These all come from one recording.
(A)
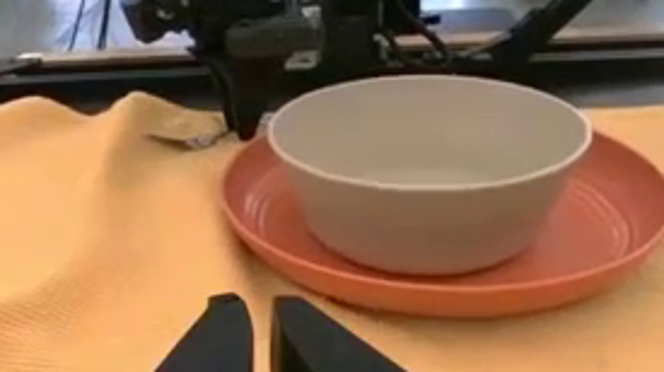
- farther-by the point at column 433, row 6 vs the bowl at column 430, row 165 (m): 0.624
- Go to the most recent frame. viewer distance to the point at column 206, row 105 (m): 0.715
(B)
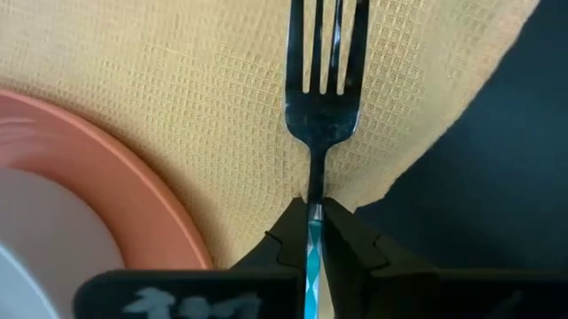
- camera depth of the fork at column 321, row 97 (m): 0.111
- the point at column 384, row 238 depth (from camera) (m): 0.071
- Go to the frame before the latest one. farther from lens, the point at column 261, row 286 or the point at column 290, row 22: point at column 290, row 22
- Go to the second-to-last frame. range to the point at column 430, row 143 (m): 0.524
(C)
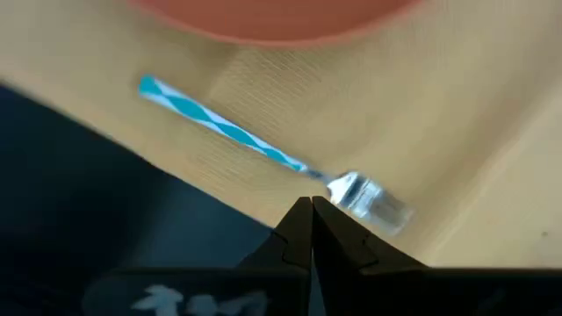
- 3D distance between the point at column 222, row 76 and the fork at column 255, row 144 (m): 0.042
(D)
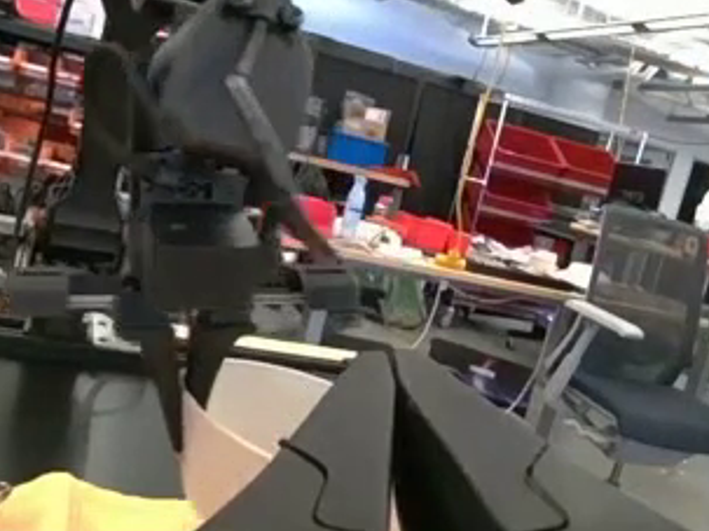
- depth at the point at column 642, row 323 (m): 2.605
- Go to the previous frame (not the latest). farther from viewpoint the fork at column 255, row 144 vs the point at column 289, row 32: fork at column 255, row 144
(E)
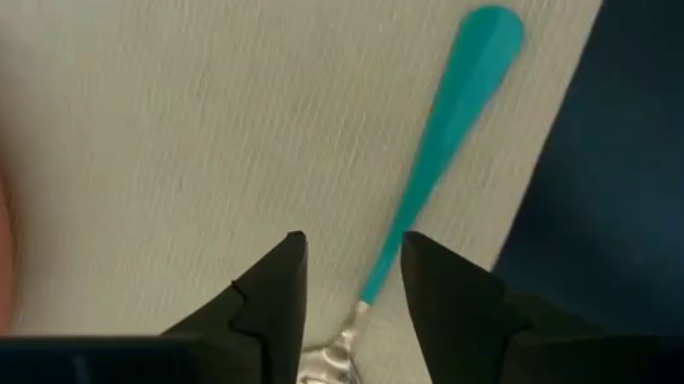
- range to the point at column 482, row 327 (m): 0.067
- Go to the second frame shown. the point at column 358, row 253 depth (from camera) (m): 0.064
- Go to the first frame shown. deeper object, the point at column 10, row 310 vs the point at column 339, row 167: point at column 339, row 167
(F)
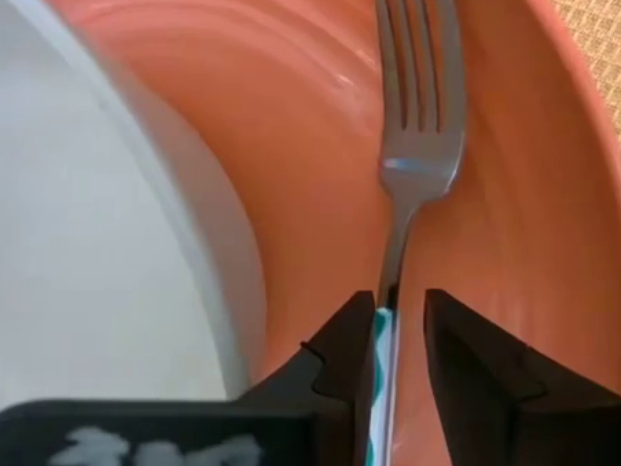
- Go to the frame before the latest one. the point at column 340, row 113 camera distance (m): 0.151
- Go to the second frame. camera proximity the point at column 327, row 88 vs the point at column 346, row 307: point at column 346, row 307
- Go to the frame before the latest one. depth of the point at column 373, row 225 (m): 0.158
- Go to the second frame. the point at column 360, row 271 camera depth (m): 0.061
